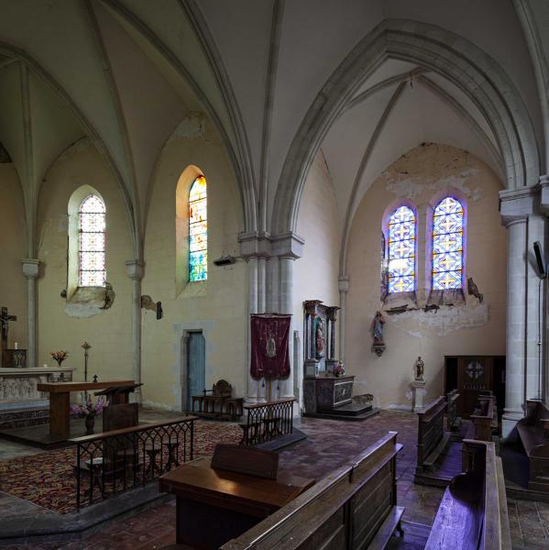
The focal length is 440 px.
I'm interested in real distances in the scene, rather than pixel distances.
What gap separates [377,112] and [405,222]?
3707 millimetres

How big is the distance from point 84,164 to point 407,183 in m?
10.9

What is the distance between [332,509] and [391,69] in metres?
11.4

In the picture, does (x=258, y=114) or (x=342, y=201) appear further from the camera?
(x=342, y=201)

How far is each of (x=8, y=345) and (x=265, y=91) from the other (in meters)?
11.1

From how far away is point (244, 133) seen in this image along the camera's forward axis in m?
10.9

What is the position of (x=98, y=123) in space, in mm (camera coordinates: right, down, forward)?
(-5242, -4519, 13203)

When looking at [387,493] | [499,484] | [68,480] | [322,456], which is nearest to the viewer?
[499,484]

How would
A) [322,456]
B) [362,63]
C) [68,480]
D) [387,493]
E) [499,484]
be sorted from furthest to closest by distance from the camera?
[362,63] → [322,456] → [68,480] → [387,493] → [499,484]

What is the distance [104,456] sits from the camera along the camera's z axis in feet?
18.5

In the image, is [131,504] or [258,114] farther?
[258,114]

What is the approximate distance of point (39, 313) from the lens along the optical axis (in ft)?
48.1

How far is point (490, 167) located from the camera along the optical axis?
13.1m

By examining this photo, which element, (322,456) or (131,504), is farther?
(322,456)

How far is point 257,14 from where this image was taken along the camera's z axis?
372 inches

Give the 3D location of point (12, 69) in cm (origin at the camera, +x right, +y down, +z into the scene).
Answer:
(-760, -596, 1284)

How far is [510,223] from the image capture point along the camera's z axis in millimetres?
8578

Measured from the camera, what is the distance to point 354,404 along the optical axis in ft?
44.6

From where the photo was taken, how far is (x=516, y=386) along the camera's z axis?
8.22 meters

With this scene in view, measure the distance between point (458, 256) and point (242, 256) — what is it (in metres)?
6.92

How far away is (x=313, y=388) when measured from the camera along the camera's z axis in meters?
12.6

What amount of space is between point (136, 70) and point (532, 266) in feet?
36.4

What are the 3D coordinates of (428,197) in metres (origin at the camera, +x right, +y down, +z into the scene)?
(4.98, -2.50, 14.32)
